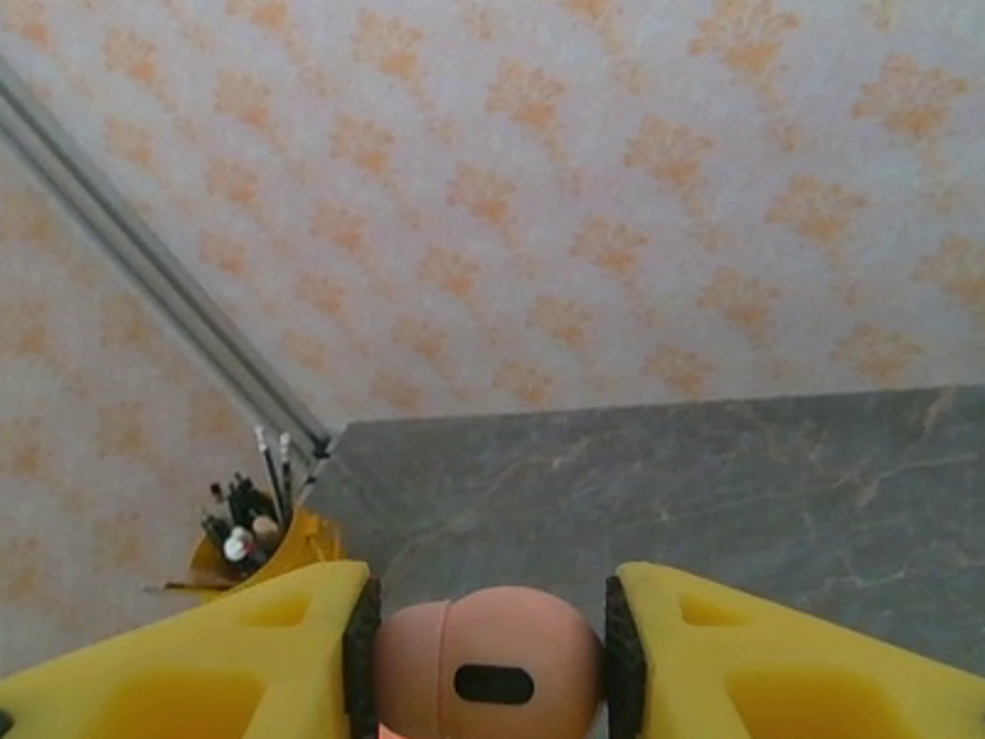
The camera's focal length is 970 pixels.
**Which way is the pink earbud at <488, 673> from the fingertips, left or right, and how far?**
The left/right gap between the gripper fingers and the pink earbud at <488, 673> measures 1 mm to the left.

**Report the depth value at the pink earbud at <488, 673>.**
The z-distance from the camera to the pink earbud at <488, 673> is 85 mm.

